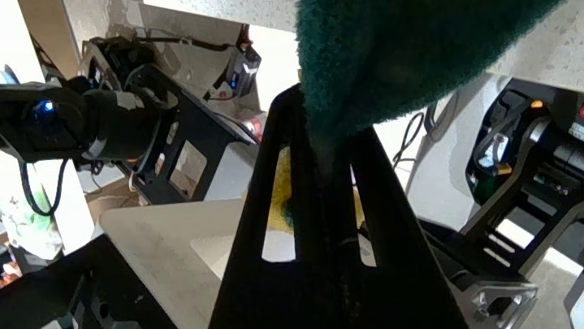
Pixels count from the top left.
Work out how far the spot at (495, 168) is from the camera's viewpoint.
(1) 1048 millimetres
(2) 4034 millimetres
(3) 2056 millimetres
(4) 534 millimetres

1

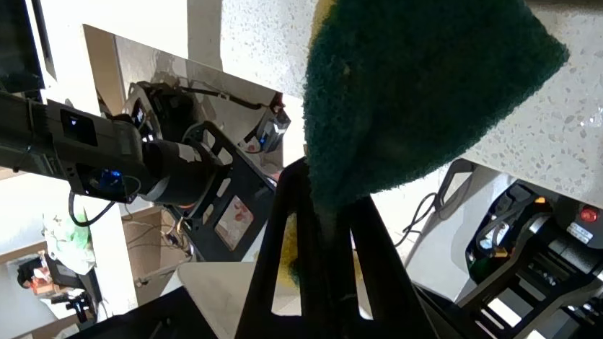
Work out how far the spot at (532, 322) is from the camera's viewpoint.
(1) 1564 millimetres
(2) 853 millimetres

2

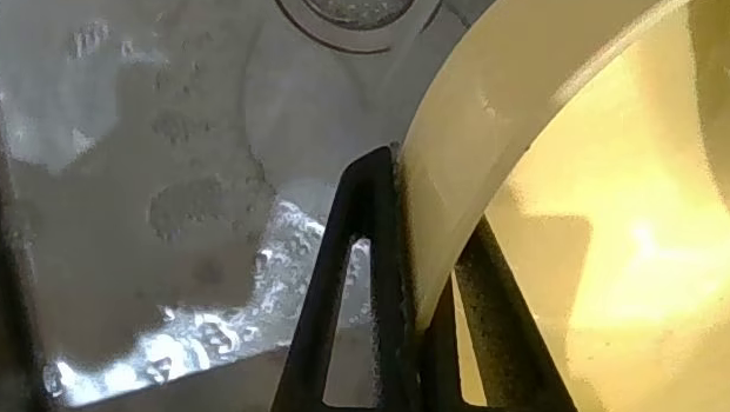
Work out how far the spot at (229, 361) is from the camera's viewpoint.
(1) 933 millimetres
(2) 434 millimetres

2

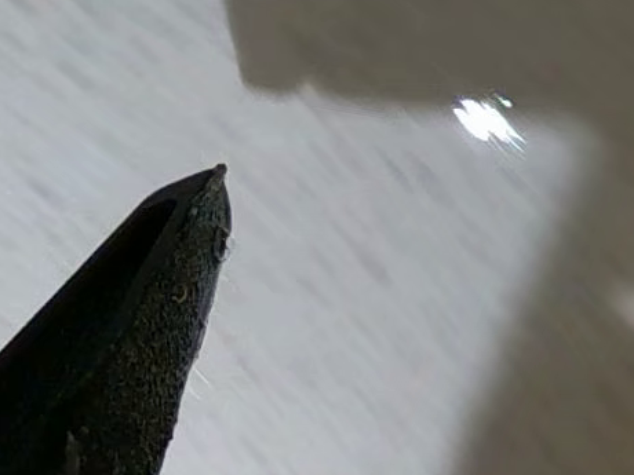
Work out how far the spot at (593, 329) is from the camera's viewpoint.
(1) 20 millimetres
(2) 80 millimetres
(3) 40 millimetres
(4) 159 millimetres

4

